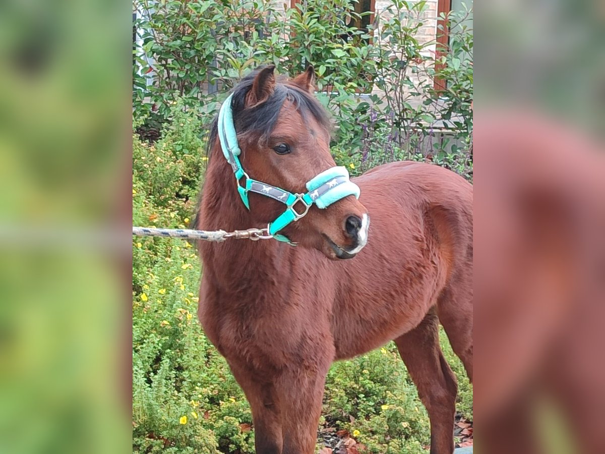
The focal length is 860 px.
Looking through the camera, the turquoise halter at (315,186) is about two hundred eighty centimetres away.
